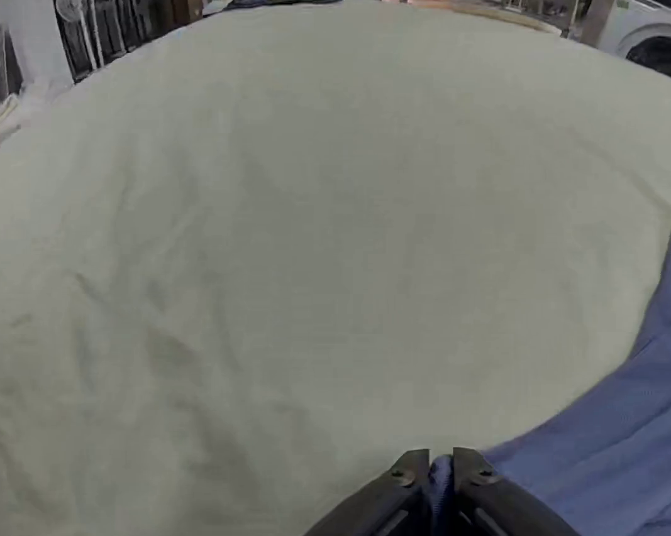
closest to lens, the point at column 165, row 206 or the point at column 227, row 299 ... The point at column 227, row 299.
the point at column 227, row 299 to the point at column 459, row 255 straight line ... 12.9 centimeters.
the point at column 491, row 446 depth from viewpoint ... 12.2 centimeters.
far object the point at column 481, row 56 vs the point at column 459, row 255 ... The point at column 481, row 56.
extra camera distance the point at column 340, row 144 compared to the point at column 632, row 292 ... 10.8 centimeters.
straight-line distance the point at column 165, row 206 to the point at column 491, row 446 ... 25.0 centimeters.
